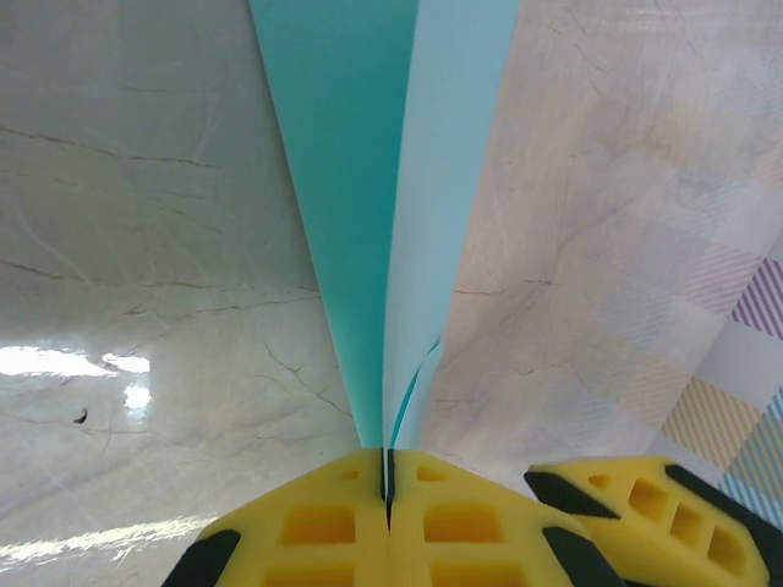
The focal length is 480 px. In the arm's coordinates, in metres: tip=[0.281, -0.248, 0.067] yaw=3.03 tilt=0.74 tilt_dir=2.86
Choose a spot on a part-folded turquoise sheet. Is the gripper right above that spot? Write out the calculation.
Part-folded turquoise sheet: at (384, 86)
Where the gripper would land: (257, 354)
Gap right in the picture ≈ 0.040 m
Gap up in the picture ≈ 0.061 m
Picture right, in the arm's axes = (cos(yaw), sin(yaw)) = (cos(3.03), sin(3.03)) = (-0.994, 0.111)
Picture up, in the arm's axes = (-sin(yaw), cos(yaw)) = (-0.111, -0.994)
Move = gap right × picture right + gap up × picture up = 0.040 × (-0.994, 0.111) + 0.061 × (-0.111, -0.994) = (-0.047, -0.056) m
Goal = tip + move = (0.281, -0.248) + (-0.047, -0.056) = (0.234, -0.304) m
Distance to move = √((-0.047)² + (-0.056)²) = 0.073 m
Lined up (within 0.02 m)? 0.073 ≥ 0.02, so no
